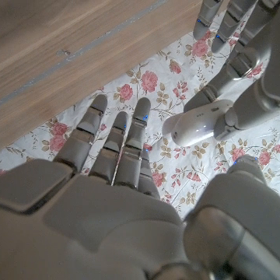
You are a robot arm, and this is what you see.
How much farther from the viewer is pixel (62,46) than the case at (195,127) in centimeters? No need to be exact. Say it as you would aloud.
Fourteen centimetres.
Camera-to-pixel (68,32) range in centimeters? No need to be exact. Say it as you would aloud.
Twenty-seven centimetres.
Note to self: check how much farther pixel (114,96) is from the camera than pixel (68,76). [centimeters] No need to be exact. Say it as you would aloud.
Twenty-two centimetres.
how about pixel (31,98), is it farther than 19 centimetres from the camera
Yes.
Would pixel (254,258) be farther from the viewpoint than pixel (278,181)?
No.
